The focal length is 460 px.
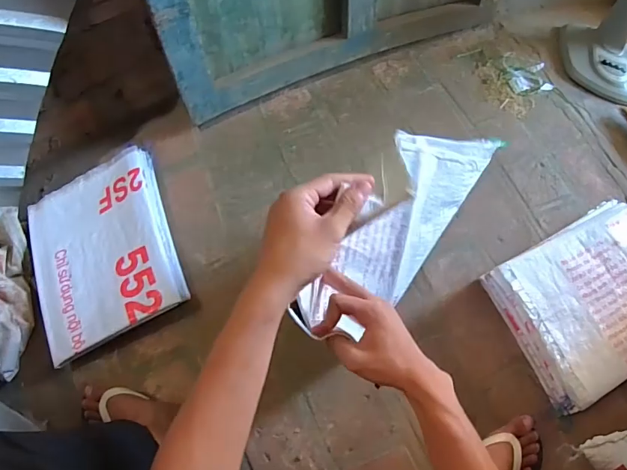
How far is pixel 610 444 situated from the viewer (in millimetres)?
479

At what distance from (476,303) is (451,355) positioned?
10.3 cm

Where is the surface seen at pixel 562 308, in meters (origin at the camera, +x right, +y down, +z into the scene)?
(0.385, 0.106, 0.634)

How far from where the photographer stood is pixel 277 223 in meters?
0.406

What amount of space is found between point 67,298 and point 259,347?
54.3cm

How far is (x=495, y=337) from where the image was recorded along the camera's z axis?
0.716 metres

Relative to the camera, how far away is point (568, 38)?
0.972m

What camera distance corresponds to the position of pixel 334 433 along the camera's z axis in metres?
0.665

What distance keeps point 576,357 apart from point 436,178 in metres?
0.351

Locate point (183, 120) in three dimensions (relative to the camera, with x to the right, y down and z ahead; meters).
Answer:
(-0.293, -0.260, 0.981)

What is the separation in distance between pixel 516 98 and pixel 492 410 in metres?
0.676

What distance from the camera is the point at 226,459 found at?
1.149 feet

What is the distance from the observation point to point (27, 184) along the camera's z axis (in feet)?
2.971

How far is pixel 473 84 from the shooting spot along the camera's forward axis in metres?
0.963

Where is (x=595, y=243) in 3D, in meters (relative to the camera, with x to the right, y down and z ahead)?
(0.476, 0.000, 0.682)

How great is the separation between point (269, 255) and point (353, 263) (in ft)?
0.806

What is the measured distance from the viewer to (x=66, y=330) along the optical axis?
2.347 ft
